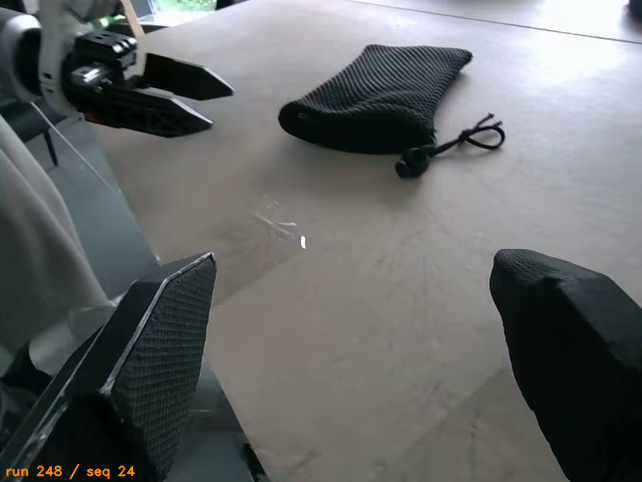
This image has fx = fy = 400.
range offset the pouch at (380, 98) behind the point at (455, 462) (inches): 5.6
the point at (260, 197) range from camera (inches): 10.0
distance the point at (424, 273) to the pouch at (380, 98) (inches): 5.4
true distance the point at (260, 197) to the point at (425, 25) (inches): 12.4
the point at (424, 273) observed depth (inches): 7.3
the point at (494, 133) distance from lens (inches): 10.1
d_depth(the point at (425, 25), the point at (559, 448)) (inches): 14.1
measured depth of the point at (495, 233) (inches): 7.6
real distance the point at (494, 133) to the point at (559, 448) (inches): 8.9
